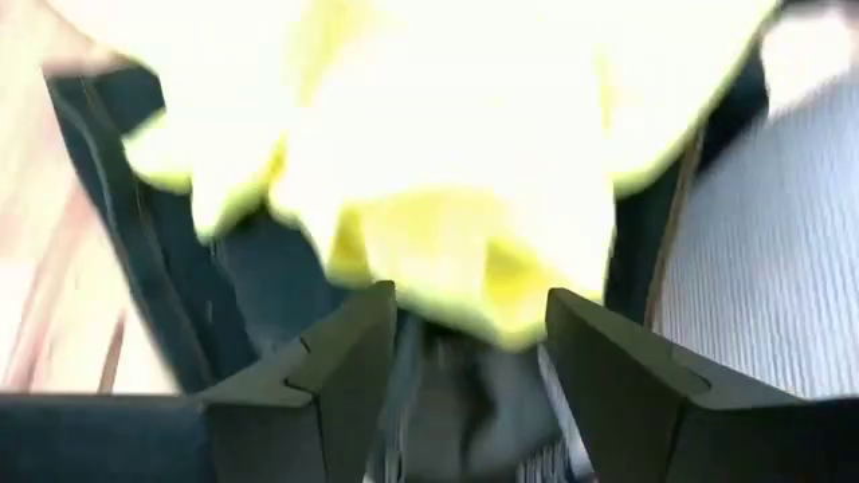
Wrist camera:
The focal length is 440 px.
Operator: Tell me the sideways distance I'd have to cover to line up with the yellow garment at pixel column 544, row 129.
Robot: Right 3.0 centimetres
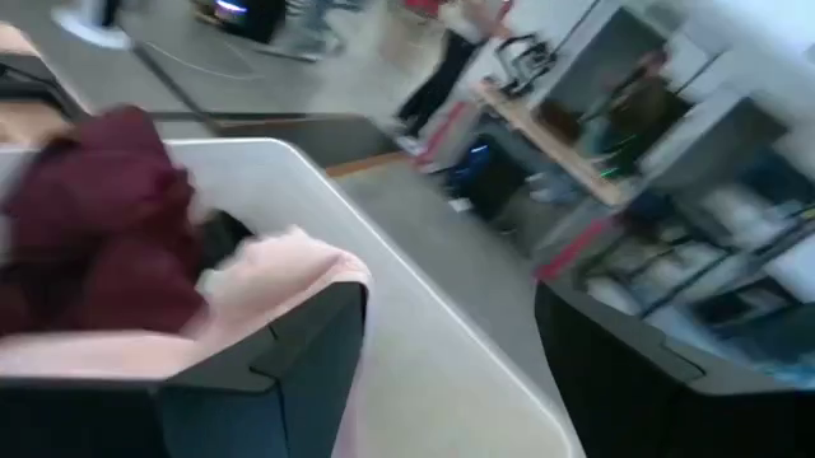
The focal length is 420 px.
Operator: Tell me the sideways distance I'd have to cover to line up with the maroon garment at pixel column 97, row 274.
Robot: Left 19.4 centimetres
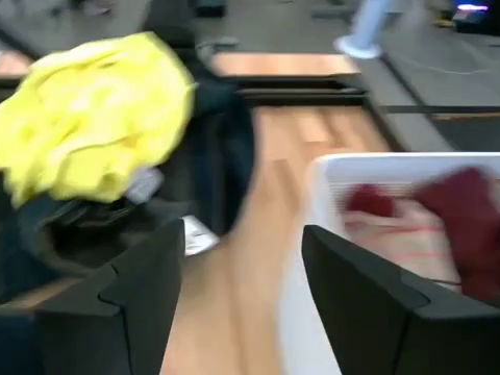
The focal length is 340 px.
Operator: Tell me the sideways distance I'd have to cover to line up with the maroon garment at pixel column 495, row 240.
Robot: Right 19.5 centimetres
